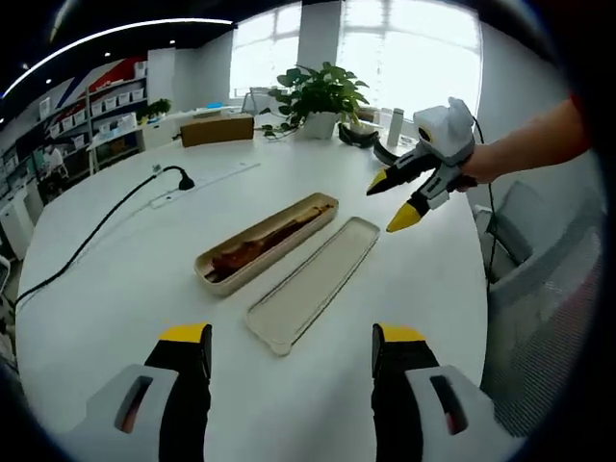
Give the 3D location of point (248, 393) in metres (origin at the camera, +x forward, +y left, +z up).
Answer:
(0.124, 0.042, -0.130)

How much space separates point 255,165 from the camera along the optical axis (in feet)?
1.638

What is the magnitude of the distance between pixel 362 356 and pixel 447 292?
0.519ft

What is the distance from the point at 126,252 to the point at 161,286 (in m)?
0.108

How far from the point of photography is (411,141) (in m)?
1.208

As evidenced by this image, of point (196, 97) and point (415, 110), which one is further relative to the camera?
point (196, 97)

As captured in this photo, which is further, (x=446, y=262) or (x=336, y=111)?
(x=336, y=111)

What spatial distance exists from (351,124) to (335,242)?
80.5 centimetres

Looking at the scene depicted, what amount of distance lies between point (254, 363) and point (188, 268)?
142mm

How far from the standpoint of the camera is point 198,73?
3.844 meters

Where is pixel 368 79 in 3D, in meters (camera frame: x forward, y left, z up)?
(1.887, -0.834, 1.896)

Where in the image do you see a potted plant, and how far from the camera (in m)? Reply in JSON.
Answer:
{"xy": [320, 96], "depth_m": 0.709}

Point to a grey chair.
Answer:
(539, 289)

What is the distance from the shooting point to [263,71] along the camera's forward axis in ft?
9.301

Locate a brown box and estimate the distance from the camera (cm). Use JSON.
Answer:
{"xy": [218, 129], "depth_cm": 67.8}

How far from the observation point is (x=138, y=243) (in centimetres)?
24.0

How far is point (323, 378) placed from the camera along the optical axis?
14.0 cm

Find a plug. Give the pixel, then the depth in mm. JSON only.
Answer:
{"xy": [187, 184], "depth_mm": 371}

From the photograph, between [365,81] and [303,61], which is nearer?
[365,81]

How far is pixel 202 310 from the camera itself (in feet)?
0.592

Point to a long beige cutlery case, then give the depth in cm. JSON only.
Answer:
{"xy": [267, 241], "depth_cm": 24.3}

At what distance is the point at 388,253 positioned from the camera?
0.890 ft
